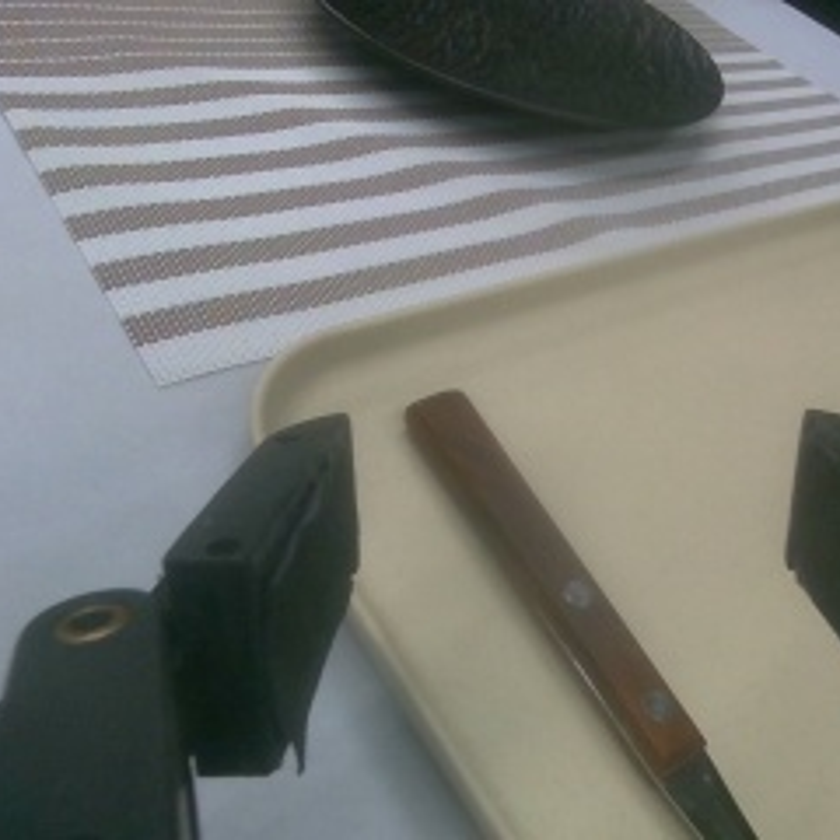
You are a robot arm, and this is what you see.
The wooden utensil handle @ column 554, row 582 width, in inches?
I'd put it at 0.6 inches.
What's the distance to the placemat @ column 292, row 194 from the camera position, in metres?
Roughly 0.251 metres from the viewpoint.
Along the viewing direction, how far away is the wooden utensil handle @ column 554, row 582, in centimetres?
Estimated at 16.5 centimetres.
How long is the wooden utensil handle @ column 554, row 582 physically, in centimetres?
Roughly 9.8 centimetres.
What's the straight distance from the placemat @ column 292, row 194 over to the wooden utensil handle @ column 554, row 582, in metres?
Estimated: 0.161 metres.
